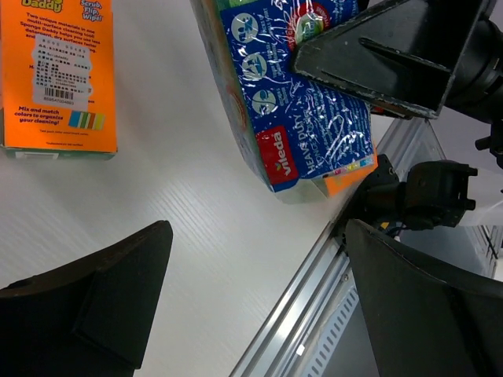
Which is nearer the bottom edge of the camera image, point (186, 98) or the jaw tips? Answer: the jaw tips
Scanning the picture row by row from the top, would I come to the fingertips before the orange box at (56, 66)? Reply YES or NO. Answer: NO
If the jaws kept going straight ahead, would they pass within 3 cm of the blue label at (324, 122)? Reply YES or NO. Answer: NO
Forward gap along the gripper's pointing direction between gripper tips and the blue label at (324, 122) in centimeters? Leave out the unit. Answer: 4.6
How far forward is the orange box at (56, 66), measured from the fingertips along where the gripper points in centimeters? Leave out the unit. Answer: 12.4
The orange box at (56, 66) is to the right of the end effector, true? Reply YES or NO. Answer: NO
